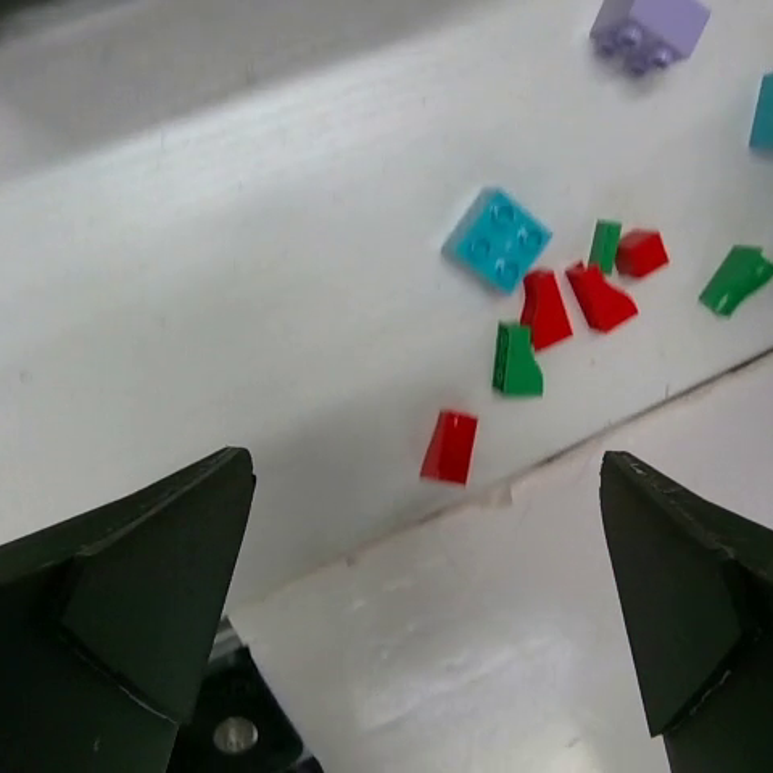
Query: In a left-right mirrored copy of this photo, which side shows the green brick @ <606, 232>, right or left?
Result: left
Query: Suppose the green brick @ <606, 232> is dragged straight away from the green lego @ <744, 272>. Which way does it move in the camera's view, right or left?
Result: left
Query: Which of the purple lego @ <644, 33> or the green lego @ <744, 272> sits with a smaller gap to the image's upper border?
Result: the purple lego
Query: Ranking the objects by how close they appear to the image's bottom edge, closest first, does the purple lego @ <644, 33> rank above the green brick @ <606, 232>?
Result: no
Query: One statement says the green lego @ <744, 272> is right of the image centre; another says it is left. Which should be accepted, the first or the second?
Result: the first
